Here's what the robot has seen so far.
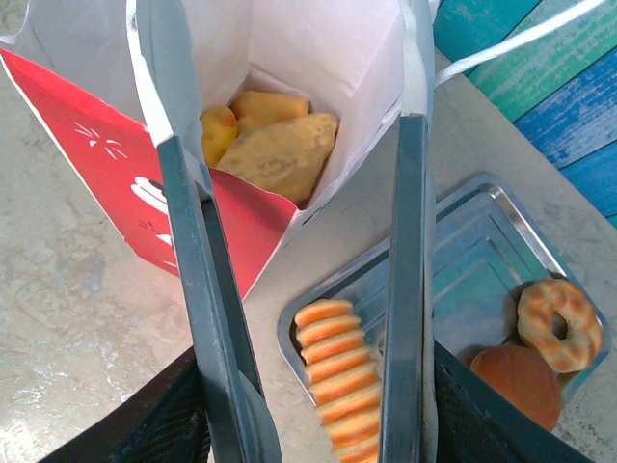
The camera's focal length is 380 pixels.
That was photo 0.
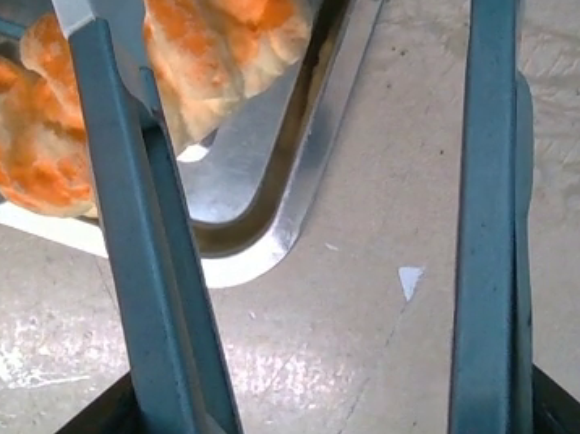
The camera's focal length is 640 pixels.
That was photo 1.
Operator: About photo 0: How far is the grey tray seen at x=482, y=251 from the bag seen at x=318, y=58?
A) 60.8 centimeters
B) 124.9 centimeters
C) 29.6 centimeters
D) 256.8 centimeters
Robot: C)
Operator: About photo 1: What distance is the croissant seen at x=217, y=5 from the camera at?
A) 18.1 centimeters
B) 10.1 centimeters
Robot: A)
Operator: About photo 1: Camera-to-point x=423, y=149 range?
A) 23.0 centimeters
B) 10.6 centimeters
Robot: A)
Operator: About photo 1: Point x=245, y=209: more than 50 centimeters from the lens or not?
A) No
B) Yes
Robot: A)
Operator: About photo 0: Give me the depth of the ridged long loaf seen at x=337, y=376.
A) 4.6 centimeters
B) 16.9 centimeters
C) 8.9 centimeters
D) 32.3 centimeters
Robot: D)
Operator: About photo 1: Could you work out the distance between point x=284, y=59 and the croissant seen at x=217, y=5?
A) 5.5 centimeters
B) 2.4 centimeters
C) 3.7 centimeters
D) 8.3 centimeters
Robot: B)
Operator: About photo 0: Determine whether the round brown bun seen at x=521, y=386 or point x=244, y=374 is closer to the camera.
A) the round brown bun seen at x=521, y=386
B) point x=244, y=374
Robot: B)
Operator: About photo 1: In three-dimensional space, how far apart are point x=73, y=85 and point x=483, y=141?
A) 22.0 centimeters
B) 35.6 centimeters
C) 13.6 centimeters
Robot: C)
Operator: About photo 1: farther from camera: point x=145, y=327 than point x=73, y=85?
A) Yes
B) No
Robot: B)
